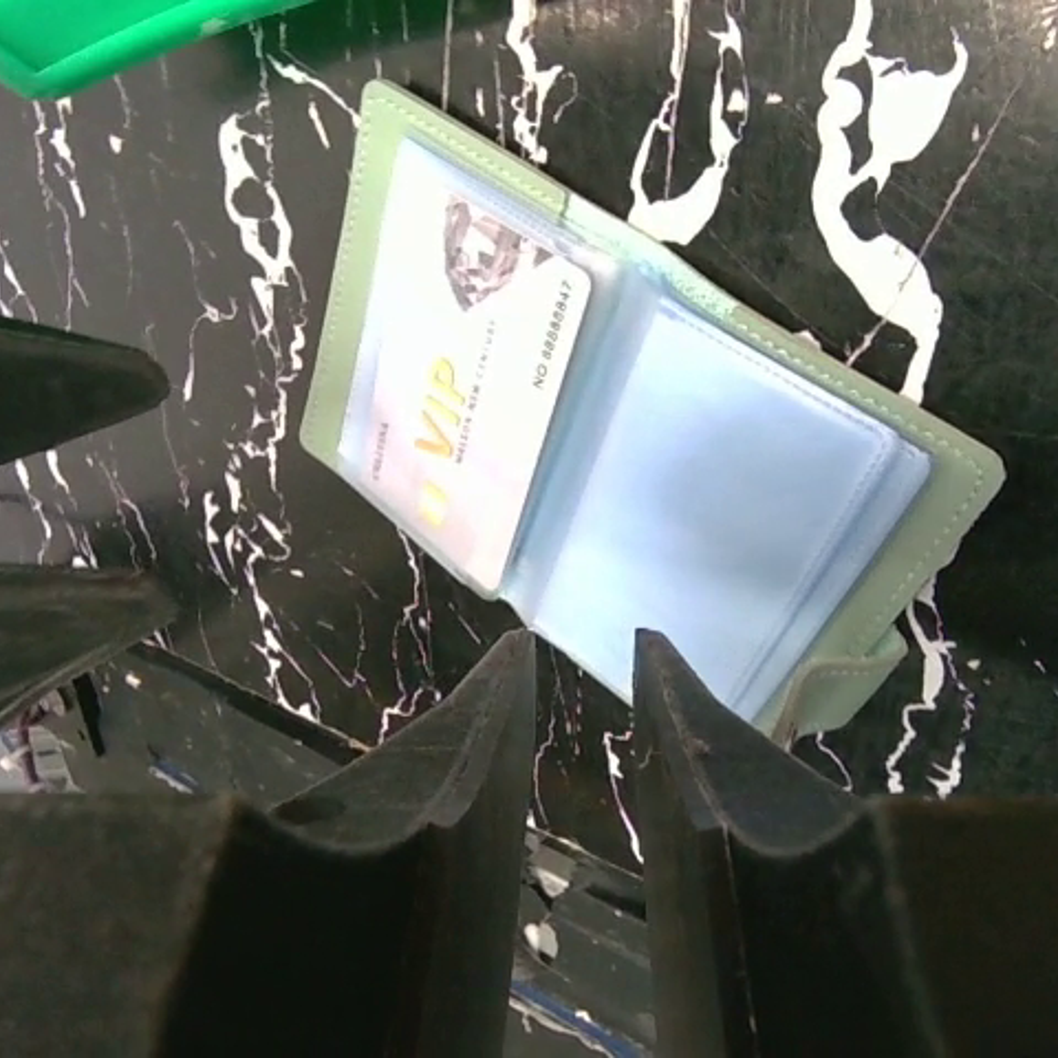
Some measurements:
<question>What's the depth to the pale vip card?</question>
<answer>0.195 m</answer>
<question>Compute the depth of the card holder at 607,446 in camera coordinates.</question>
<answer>0.188 m</answer>
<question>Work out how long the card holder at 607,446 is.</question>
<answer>0.158 m</answer>
